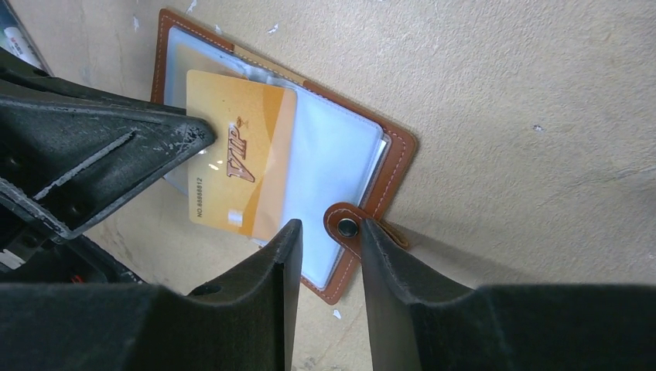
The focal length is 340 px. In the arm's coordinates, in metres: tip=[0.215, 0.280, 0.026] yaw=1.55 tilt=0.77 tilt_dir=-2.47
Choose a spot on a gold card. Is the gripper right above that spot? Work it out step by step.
Gold card: at (237, 169)
Going straight down, the gripper lands at: (341, 218)
Gap right in the image ~ -0.058 m
Gap up in the image ~ 0.017 m
Image right, in the arm's axes = (cos(yaw), sin(yaw)) = (cos(1.55), sin(1.55)) = (0.021, 1.000)
Image up, in the arm's axes = (-sin(yaw), cos(yaw)) = (-1.000, 0.021)
Move = gap right * image right + gap up * image up = -0.058 * (0.021, 1.000) + 0.017 * (-1.000, 0.021) = (-0.018, -0.058) m
Goal = tip + move = (0.215, 0.280) + (-0.018, -0.058) = (0.197, 0.222) m
Distance to move = sqrt((-0.018)**2 + (-0.058)**2) = 0.061 m
Lined up (within 0.02 m)? 0.061 >= 0.02, so no
